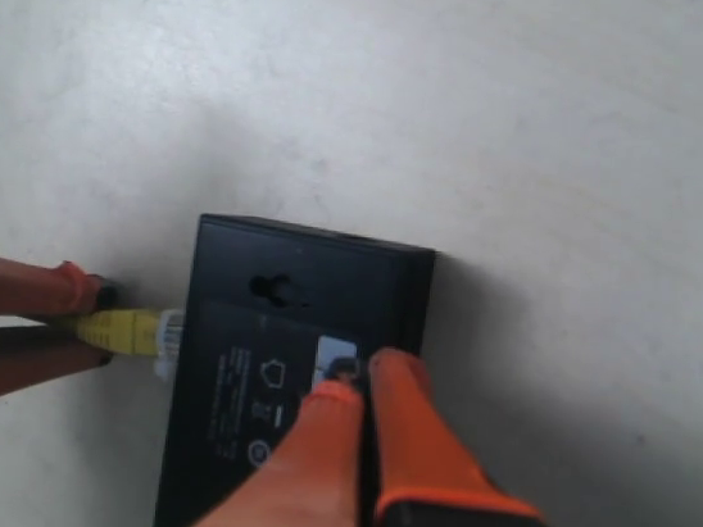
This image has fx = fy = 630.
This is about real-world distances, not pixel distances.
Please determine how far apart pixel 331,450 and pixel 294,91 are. 10.8 centimetres
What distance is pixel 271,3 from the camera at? 17.0 centimetres
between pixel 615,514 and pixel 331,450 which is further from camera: Pixel 615,514
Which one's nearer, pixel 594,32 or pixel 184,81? Pixel 594,32
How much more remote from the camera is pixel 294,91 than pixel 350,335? 4.0 centimetres
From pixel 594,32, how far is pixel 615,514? 10.2 centimetres
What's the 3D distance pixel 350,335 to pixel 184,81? 10.0 centimetres
